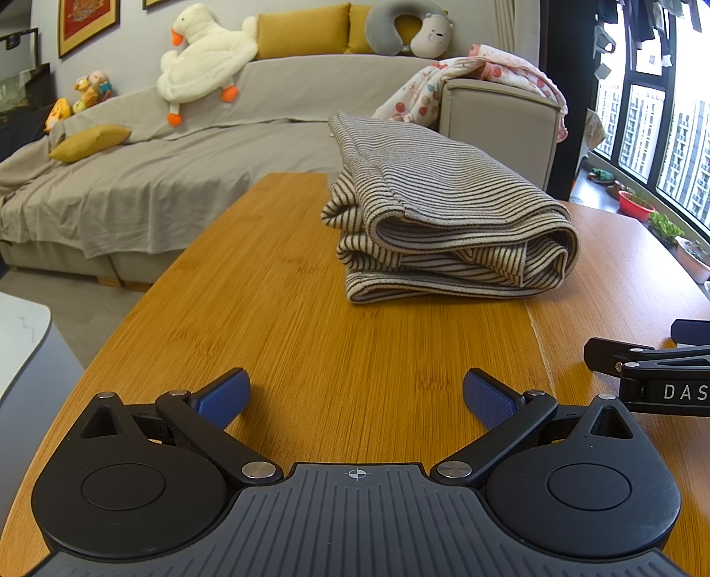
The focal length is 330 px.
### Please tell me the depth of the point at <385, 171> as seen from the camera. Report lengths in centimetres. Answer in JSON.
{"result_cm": 18.3}

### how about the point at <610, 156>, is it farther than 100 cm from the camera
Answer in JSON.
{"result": true}

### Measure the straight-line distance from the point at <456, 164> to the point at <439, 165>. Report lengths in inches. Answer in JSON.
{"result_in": 0.8}

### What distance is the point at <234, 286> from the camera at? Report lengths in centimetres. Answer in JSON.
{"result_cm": 21.4}

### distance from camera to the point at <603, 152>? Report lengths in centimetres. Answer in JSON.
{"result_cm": 245.7}

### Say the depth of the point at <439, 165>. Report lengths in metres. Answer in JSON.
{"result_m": 0.221}

